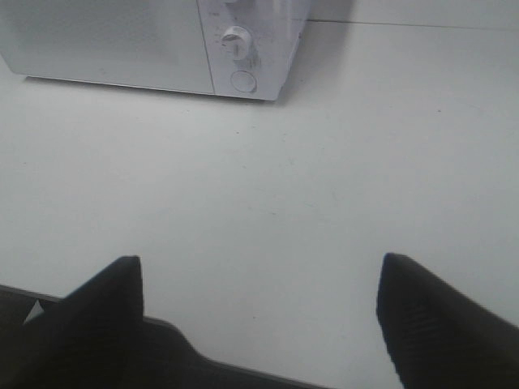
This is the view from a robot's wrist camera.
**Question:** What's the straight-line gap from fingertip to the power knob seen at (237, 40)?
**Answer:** 41.4 cm

